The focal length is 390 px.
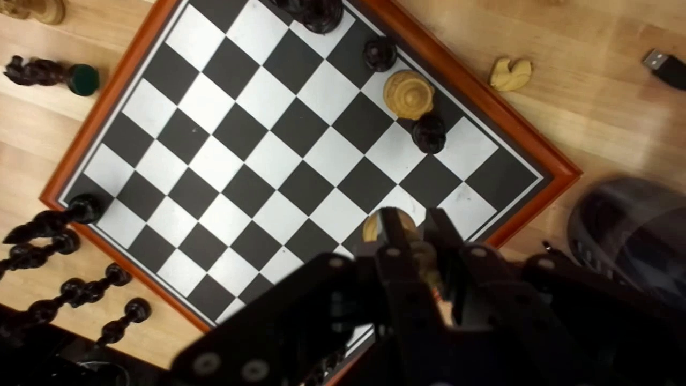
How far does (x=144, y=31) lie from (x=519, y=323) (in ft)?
1.240

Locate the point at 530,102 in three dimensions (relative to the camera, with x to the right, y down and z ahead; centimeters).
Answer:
(16.0, -7.8, 33.5)

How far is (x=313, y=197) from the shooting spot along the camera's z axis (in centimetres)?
36.4

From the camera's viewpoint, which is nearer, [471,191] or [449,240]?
[449,240]

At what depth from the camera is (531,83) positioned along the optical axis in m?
0.331

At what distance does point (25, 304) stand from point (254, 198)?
1.103 feet

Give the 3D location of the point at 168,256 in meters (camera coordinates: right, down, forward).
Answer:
(-0.179, 0.065, 0.401)

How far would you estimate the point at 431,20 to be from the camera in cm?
32.8

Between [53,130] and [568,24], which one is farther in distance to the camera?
[53,130]

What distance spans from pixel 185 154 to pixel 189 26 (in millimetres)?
113

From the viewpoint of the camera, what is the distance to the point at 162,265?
1.326 ft

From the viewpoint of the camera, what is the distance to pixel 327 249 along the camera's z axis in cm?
37.6

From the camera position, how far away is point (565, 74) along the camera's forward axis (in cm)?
32.6

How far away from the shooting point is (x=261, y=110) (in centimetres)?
34.8

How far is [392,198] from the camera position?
0.354 m

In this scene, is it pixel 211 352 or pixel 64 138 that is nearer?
pixel 211 352

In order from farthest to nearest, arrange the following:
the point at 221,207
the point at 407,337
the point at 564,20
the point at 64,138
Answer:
the point at 64,138 > the point at 221,207 > the point at 564,20 > the point at 407,337

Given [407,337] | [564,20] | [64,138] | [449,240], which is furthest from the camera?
[64,138]

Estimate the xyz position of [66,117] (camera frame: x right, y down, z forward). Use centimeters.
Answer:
(-27.9, -7.7, 39.7)

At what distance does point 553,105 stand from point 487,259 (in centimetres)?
26.7

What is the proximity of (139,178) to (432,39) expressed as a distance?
299 millimetres

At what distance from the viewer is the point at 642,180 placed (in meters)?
0.335

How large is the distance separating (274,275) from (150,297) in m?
0.158
